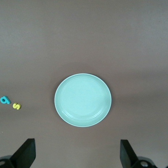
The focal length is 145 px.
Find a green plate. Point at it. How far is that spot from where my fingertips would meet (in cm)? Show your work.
Where the fingertips would meet: pixel (79, 142), depth ≈ 16.4 cm
Green plate: pixel (83, 99), depth ≈ 52.8 cm
Forward = object depth − fingertip depth = 52.8 − 16.4 = 36.4 cm
Right of the fingertips ≈ -0.9 cm
Down from the fingertips ≈ -2.5 cm
Distance = √(forward² + right² + down²) = √(36.4² + (-0.9)² + (-2.5)²) = 36.5 cm
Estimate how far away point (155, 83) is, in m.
0.523
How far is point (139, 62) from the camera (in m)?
0.501
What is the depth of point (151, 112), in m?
0.554
